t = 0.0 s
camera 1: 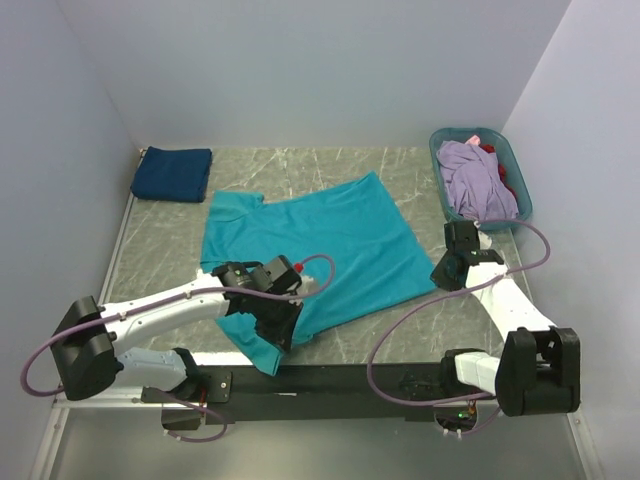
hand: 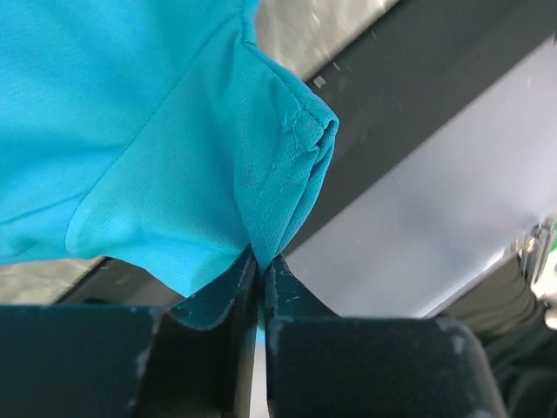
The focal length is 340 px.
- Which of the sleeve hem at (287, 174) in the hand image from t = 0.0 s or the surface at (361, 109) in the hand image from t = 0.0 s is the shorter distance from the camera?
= sleeve hem at (287, 174) in the hand image from t = 0.0 s
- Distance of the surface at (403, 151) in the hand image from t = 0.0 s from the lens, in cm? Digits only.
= 28.1
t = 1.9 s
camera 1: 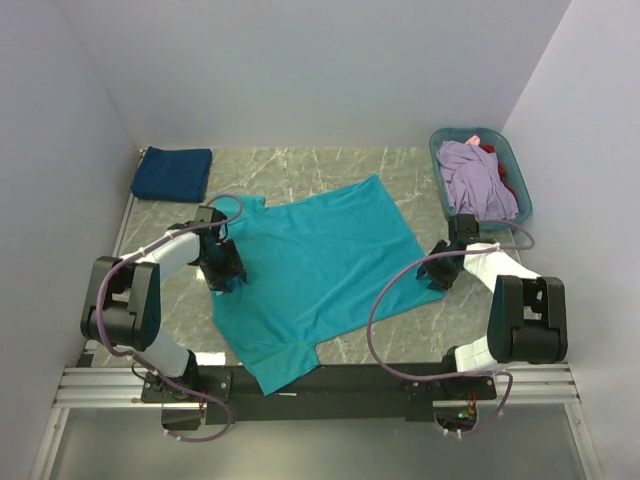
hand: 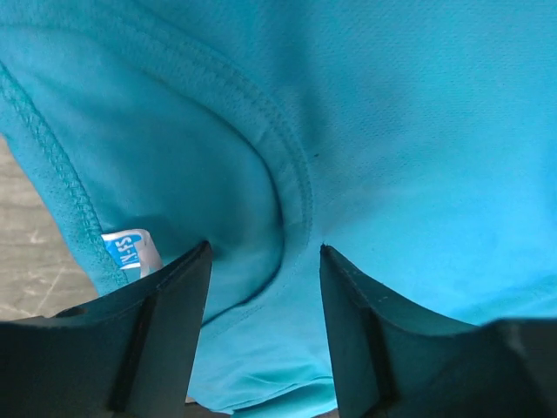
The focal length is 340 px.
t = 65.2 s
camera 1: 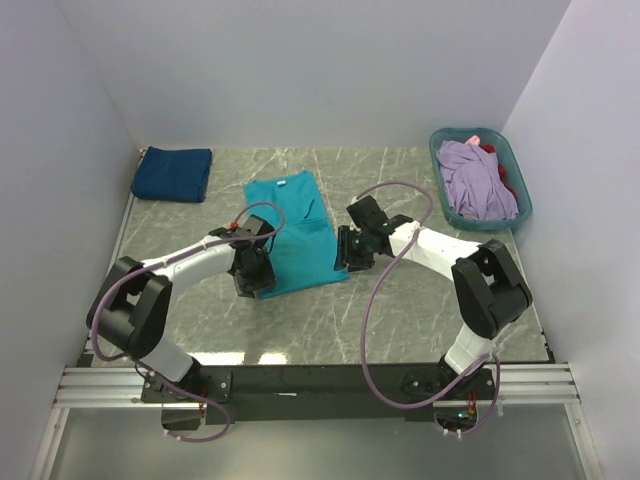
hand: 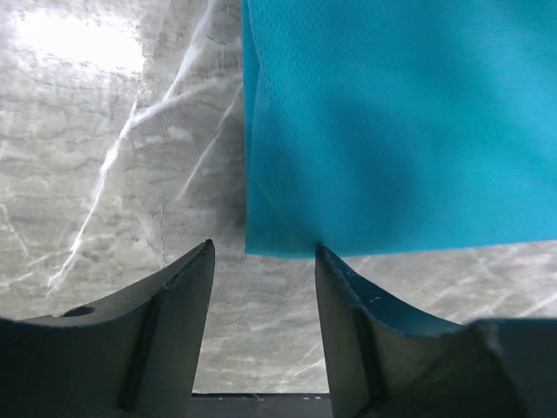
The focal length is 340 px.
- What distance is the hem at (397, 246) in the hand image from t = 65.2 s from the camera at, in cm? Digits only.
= 16.6
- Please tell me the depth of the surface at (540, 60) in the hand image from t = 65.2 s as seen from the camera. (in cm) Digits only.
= 11.4
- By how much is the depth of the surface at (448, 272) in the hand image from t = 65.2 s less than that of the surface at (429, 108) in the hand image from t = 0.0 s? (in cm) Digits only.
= 5.8
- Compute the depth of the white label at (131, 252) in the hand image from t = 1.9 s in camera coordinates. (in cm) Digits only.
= 13.3
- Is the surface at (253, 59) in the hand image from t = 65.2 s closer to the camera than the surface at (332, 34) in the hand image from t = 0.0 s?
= Yes
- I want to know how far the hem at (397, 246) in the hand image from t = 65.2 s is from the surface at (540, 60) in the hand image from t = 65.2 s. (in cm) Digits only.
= 9.1
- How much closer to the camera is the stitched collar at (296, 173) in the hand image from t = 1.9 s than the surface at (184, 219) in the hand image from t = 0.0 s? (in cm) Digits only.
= 5.1
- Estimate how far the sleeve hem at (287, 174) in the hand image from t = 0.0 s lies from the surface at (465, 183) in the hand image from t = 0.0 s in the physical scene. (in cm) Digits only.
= 30.3
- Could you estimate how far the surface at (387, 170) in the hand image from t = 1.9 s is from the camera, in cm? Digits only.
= 13.8
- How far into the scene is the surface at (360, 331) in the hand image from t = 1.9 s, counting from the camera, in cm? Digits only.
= 7.5
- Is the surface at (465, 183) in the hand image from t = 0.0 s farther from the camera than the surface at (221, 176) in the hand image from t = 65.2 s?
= Yes
